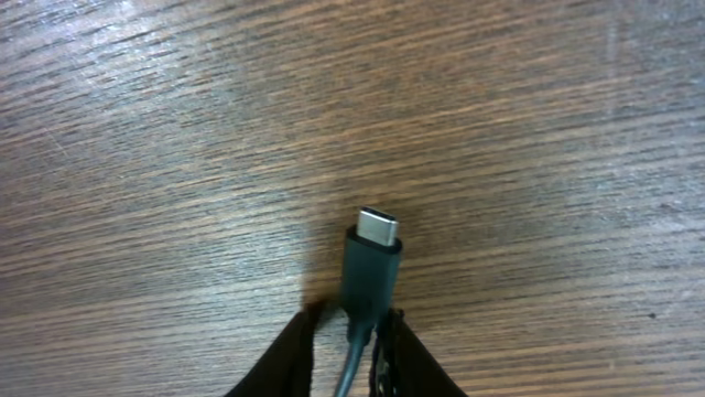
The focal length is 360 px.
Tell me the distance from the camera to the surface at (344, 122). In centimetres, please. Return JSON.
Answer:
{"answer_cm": 7.0}
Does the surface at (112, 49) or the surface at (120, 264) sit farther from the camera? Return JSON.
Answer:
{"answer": "surface at (120, 264)"}
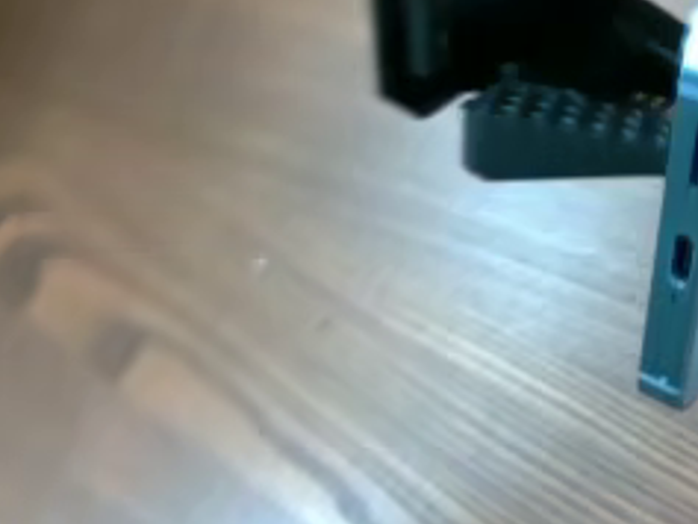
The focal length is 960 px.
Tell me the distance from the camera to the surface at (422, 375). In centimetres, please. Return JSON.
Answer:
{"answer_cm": 53.0}
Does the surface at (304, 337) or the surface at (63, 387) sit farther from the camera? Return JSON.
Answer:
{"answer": "surface at (63, 387)"}
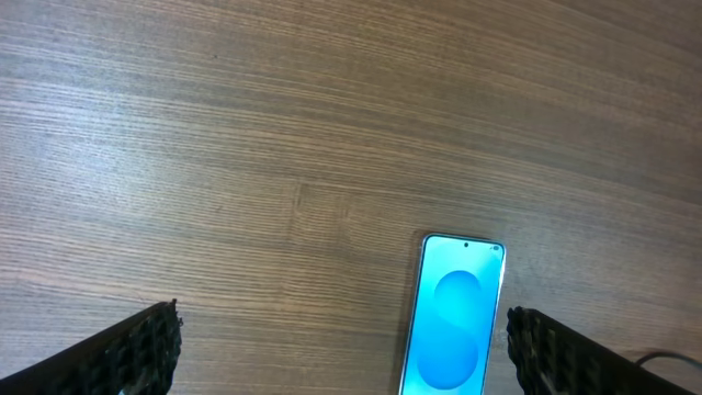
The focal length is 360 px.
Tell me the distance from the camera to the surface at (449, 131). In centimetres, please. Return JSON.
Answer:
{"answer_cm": 28.3}
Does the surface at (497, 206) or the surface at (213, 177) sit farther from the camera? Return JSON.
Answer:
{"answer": "surface at (497, 206)"}
